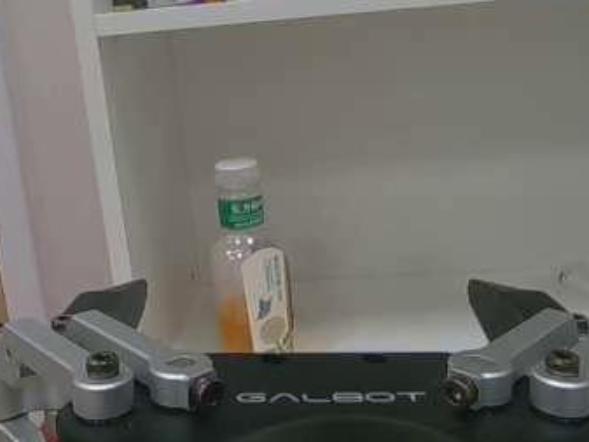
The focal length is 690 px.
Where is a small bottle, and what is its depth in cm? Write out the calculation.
Position in the image: (245, 255)
Edge pixels: (211, 260), (282, 251)
Size in pixels = √((282 - 211)² + (260 - 251)²) = 72 px
Actual size ≈ 6.6 cm
Depth = focal length × actual size / size in pixels = 690 × 6.6 / 72 = 63.2 cm
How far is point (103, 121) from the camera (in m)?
0.572
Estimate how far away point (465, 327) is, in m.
0.699
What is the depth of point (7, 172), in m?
0.855
